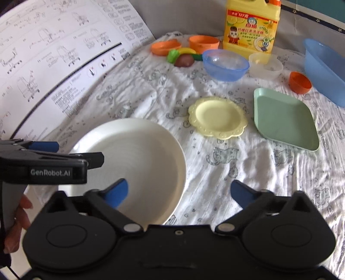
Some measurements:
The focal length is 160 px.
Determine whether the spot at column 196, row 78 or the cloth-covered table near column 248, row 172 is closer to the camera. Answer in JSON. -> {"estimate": "cloth-covered table near column 248, row 172"}
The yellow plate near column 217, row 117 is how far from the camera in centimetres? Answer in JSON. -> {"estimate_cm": 26.2}
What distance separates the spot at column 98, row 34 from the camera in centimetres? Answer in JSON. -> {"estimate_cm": 39.9}
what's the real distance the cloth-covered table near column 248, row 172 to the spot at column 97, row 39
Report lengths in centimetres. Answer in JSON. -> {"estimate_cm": 55.7}
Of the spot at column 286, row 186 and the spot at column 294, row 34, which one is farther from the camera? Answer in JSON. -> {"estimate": "spot at column 294, row 34"}
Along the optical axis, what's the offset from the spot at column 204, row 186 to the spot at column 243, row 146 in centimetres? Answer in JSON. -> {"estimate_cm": 3.1}
